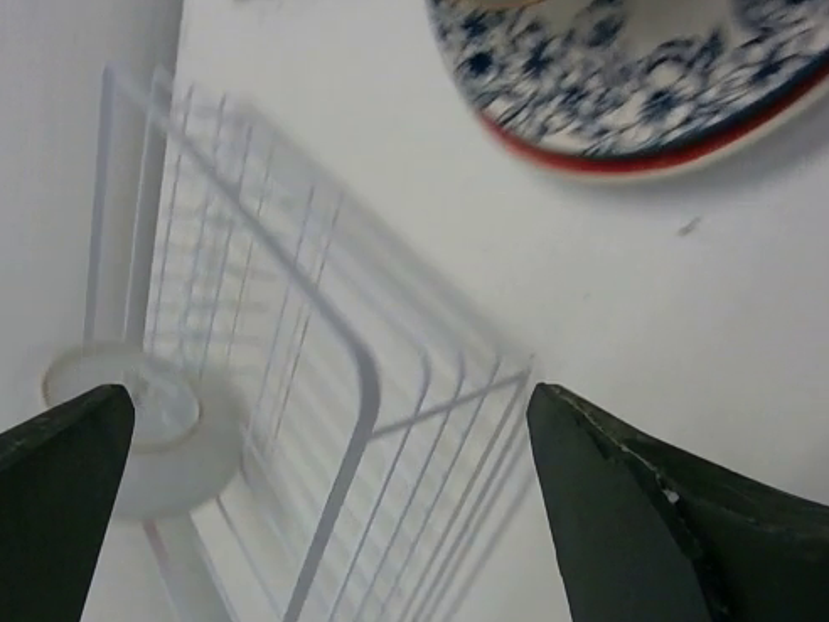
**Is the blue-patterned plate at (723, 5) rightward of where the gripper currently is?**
Yes.

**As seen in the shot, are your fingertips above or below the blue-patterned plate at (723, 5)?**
The fingertips appear below the blue-patterned plate at (723, 5) in the shot.

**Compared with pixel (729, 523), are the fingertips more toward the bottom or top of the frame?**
The fingertips are nearer the top of the frame than pixel (729, 523).

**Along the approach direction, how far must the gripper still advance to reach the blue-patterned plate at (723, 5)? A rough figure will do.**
Still 5 in.

